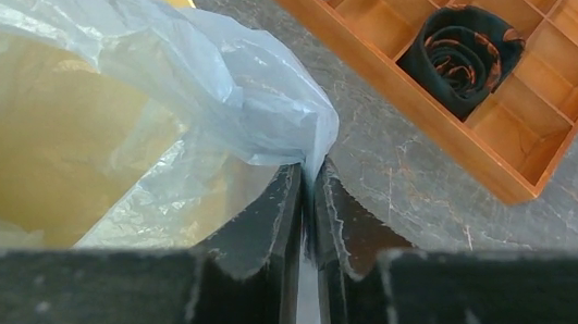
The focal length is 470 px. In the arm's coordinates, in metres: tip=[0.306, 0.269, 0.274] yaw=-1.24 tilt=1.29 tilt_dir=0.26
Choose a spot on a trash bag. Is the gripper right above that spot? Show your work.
Trash bag: at (82, 116)
Spot straight below the gripper: (307, 166)
Gap right in the image ≈ -0.090 m
Gap up in the image ≈ 0.040 m
Image right, in the arm's axes = (cos(yaw), sin(yaw)) = (cos(-1.24), sin(-1.24)) = (0.325, -0.946)
Image up, in the arm's axes = (-sin(yaw), cos(yaw)) = (0.946, 0.325)
Move = gap right * image right + gap up * image up = -0.090 * (0.325, -0.946) + 0.040 * (0.946, 0.325) = (0.009, 0.098) m
Target = tip + move = (0.306, 0.269) + (0.009, 0.098) = (0.315, 0.367) m
Length of the move = sqrt(0.009^2 + 0.098^2) = 0.098 m
Lined up (within 0.02 m)? 0.098 >= 0.02, so no
